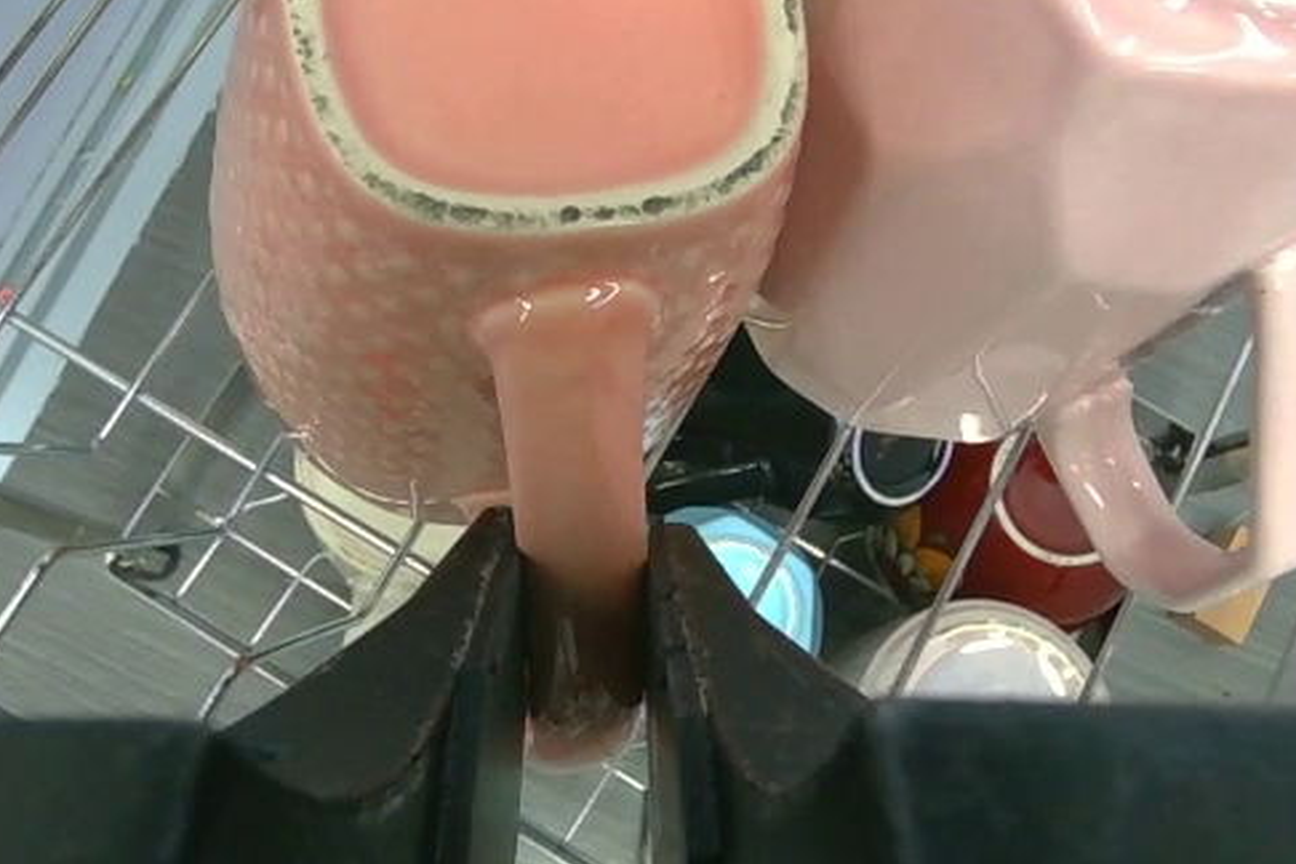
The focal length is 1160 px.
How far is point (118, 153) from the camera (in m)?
0.576
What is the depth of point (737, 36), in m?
0.113
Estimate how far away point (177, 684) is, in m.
0.522
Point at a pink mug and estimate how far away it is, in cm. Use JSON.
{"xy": [510, 124], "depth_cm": 10.8}
